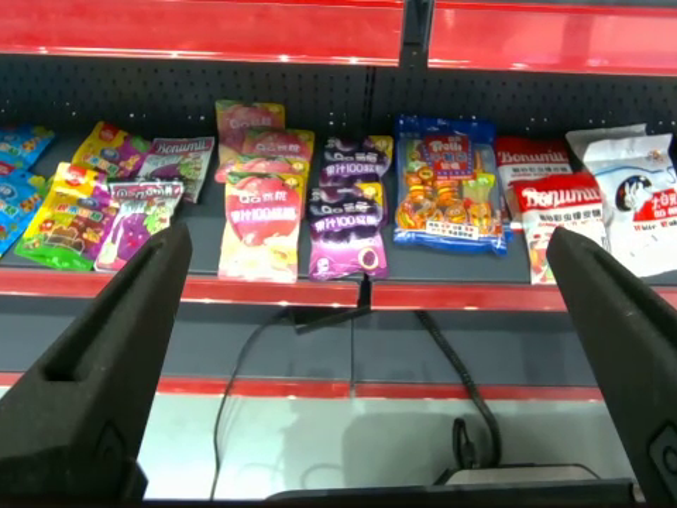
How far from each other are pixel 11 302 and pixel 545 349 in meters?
1.229

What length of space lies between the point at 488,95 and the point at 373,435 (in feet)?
2.413

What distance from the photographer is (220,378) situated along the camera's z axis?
959mm

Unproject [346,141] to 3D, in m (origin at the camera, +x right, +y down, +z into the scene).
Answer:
(0.013, -0.181, 0.750)

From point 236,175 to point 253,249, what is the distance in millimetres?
118

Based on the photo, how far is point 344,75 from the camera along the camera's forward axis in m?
0.705

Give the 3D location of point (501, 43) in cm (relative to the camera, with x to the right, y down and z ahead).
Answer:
(10.7, -13.8, 30.2)

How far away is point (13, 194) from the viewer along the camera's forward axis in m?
0.687

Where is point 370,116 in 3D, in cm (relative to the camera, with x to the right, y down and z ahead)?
(5.3, -22.7, 76.5)

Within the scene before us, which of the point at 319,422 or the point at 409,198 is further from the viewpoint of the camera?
the point at 319,422

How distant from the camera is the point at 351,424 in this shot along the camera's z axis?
3.366 feet

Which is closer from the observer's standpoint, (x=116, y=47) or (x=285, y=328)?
(x=116, y=47)

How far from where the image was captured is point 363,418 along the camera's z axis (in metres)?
1.032

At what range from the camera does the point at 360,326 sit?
1.031 metres

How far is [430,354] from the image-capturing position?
1006 mm

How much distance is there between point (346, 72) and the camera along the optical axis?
2.295ft

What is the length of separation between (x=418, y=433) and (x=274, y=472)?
1.073 feet

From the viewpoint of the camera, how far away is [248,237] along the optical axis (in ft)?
2.124

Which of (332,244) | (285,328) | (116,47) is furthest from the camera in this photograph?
(285,328)

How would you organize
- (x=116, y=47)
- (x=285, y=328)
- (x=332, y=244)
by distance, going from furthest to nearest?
(x=285, y=328)
(x=332, y=244)
(x=116, y=47)

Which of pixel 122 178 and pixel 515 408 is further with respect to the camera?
pixel 515 408

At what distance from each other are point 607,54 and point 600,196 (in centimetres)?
41.6

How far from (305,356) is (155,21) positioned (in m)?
0.785
